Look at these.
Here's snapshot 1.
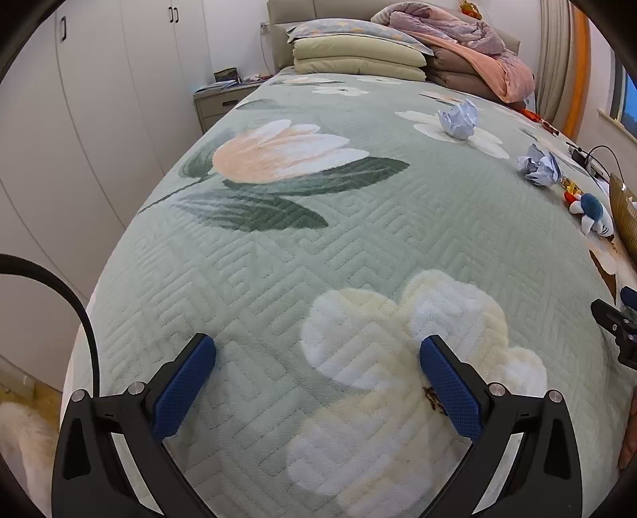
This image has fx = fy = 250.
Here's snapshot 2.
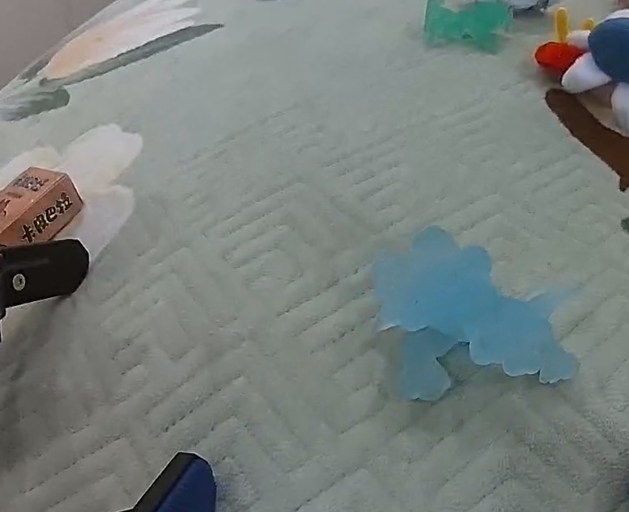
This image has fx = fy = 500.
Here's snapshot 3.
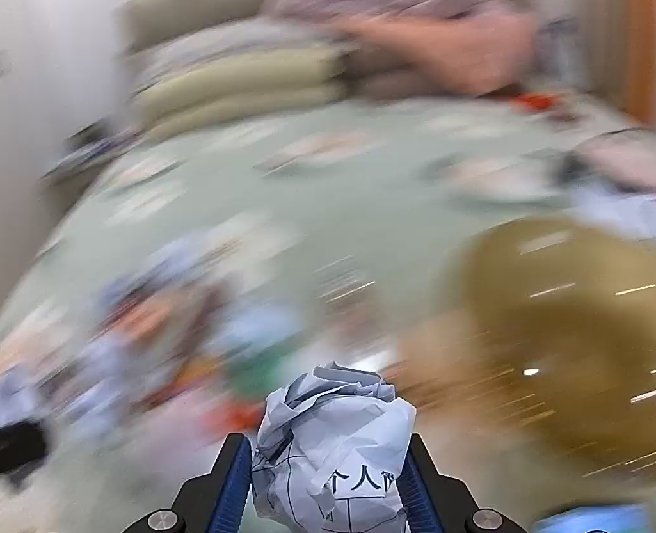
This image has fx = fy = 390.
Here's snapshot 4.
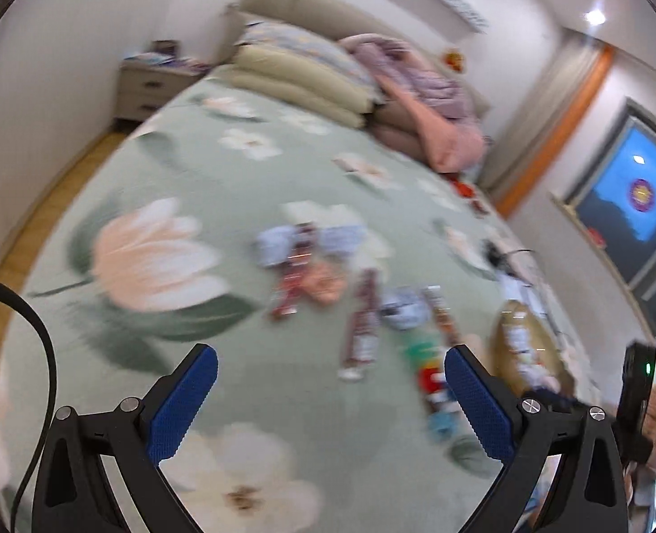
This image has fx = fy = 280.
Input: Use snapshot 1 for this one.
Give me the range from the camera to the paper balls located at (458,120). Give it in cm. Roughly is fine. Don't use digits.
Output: twenty-three centimetres
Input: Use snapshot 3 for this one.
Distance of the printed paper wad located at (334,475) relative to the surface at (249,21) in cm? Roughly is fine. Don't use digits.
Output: one hundred sixty-five centimetres
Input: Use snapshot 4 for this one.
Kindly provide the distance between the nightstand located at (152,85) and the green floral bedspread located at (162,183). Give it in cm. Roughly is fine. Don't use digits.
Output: one hundred twenty-five centimetres
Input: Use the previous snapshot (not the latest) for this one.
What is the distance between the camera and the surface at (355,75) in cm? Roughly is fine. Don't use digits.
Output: one hundred ten centimetres
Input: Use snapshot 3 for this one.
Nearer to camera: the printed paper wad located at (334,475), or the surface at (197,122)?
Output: the printed paper wad located at (334,475)
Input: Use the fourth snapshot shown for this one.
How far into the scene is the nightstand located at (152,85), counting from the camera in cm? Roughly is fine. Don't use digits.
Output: ninety-eight centimetres
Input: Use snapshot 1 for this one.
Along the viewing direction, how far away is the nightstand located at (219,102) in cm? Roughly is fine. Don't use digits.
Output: one hundred seventeen centimetres
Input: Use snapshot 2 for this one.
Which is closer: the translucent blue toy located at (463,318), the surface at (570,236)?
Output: the translucent blue toy located at (463,318)
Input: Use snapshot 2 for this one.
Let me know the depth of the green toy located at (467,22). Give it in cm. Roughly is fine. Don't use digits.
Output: twenty-three centimetres
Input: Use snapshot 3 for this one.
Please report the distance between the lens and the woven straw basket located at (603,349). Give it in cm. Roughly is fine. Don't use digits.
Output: twenty-seven centimetres
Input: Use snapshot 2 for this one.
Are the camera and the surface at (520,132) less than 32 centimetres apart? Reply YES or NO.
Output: YES
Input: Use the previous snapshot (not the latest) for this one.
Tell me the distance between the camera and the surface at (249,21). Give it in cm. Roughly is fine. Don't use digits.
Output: one hundred thirty-four centimetres
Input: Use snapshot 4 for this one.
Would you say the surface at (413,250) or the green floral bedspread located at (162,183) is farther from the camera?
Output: the surface at (413,250)
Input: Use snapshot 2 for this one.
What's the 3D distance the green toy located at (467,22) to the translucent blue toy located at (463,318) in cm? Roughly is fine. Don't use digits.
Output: nineteen centimetres
